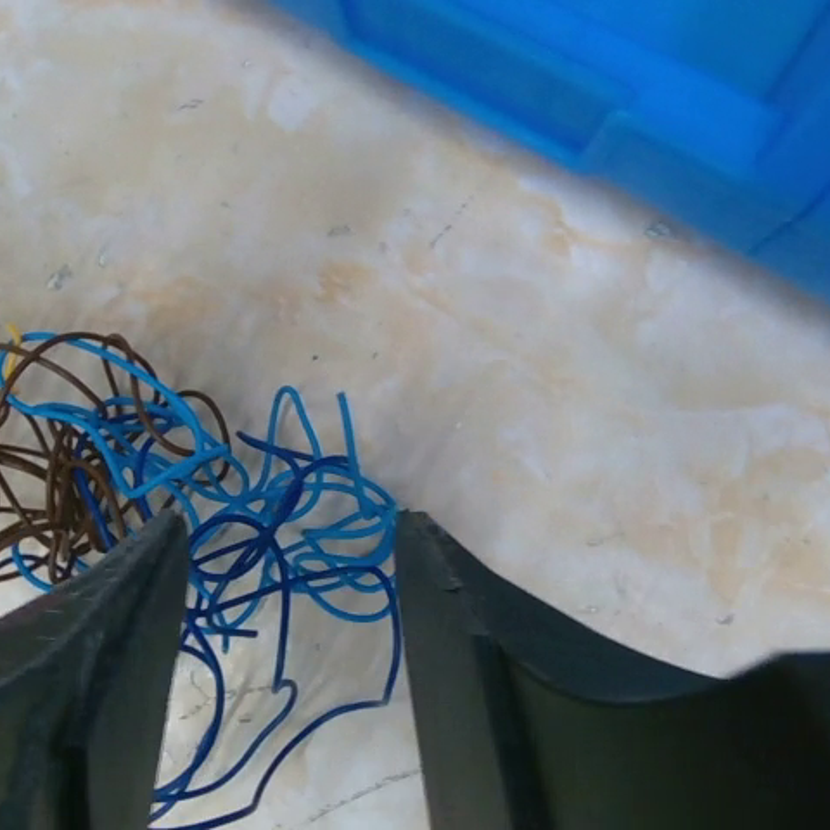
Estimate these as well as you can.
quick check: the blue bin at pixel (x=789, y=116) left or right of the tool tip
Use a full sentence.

The blue bin at pixel (x=789, y=116) lies to the gripper's right.

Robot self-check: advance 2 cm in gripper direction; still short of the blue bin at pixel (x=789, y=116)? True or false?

True

